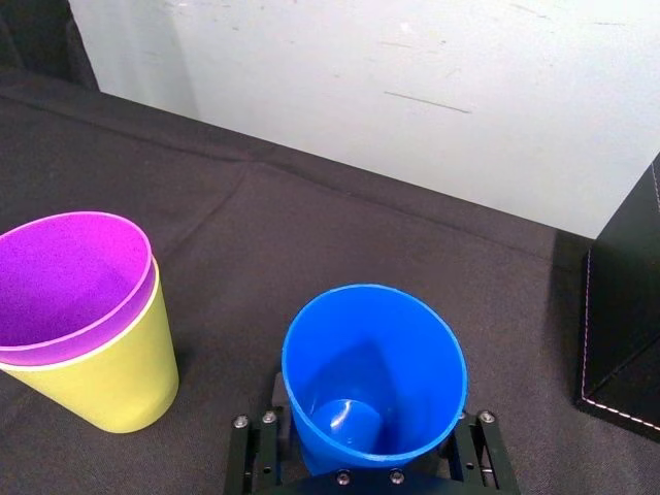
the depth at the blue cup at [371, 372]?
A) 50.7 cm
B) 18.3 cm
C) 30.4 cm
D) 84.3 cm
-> B
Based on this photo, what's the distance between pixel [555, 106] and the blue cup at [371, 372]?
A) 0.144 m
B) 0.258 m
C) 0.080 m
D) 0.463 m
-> D
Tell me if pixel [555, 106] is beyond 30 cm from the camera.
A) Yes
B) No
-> A
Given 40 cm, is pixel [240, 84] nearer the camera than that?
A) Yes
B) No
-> B
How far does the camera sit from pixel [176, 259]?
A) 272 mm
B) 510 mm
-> A
